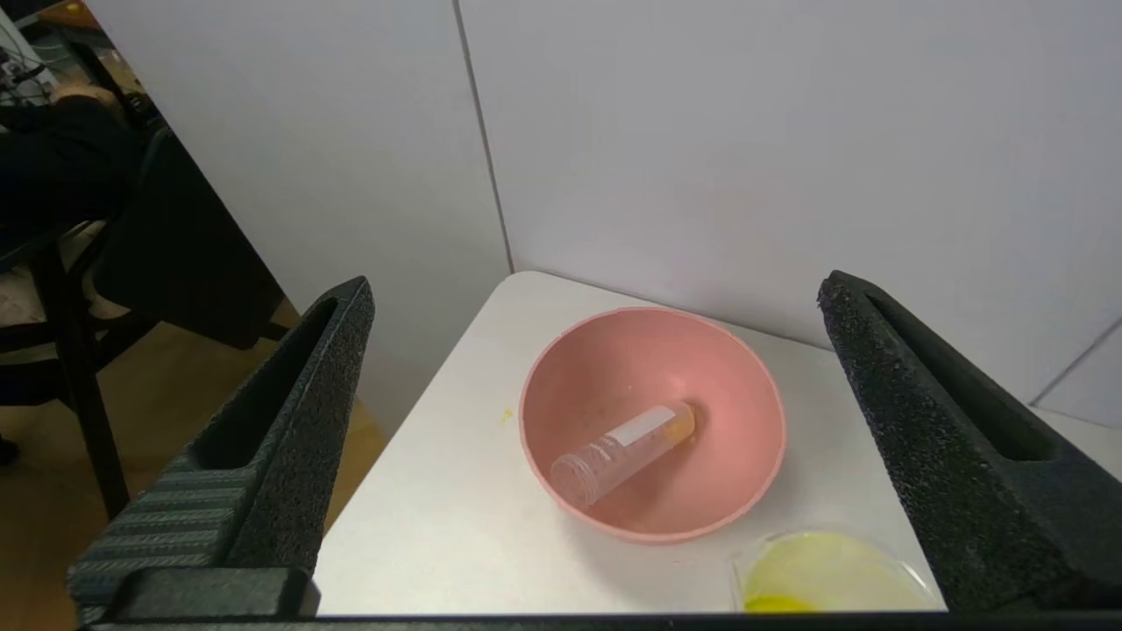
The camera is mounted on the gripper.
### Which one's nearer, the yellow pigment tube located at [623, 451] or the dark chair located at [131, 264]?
The yellow pigment tube is the nearer one.

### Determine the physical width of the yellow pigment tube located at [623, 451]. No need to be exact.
3 centimeters, roughly.

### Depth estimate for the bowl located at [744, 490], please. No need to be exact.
The bowl located at [744, 490] sits about 30 centimeters away.

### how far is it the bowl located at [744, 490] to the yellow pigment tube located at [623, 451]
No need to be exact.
About 7 centimeters, straight-line.

